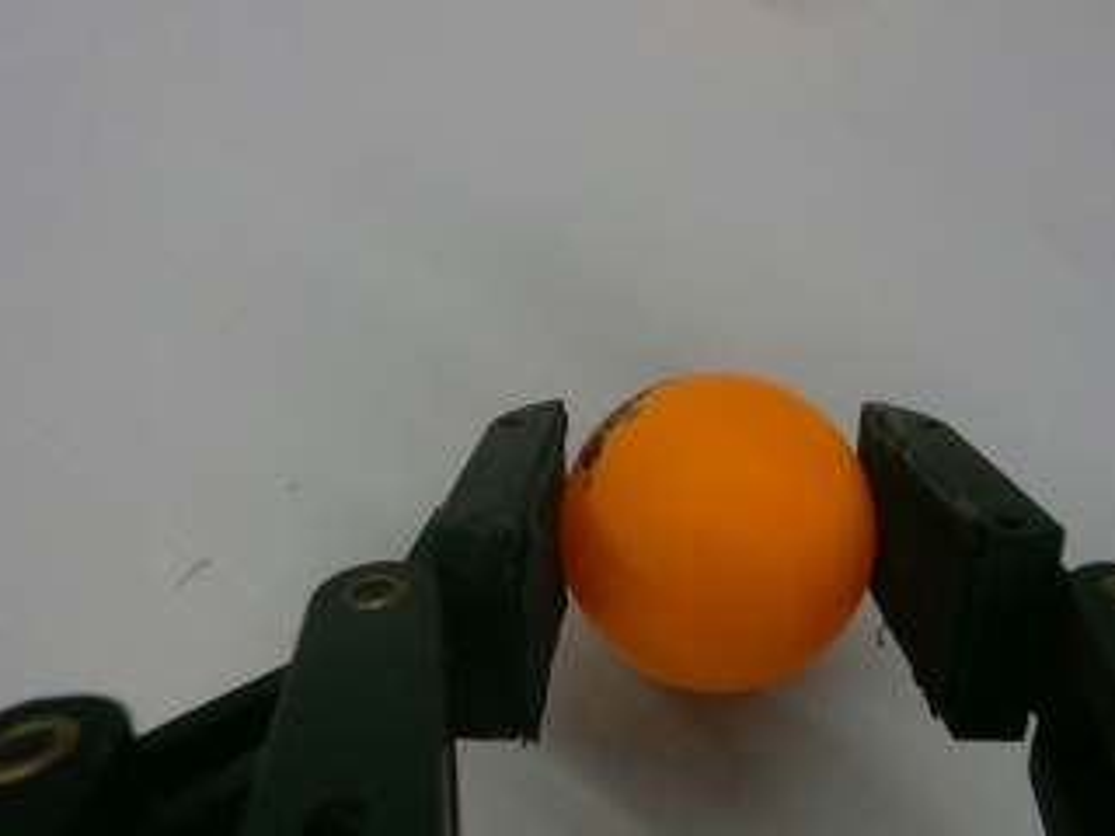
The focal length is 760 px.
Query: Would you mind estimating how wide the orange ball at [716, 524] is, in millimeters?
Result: 33
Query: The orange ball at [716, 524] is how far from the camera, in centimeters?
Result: 7.3
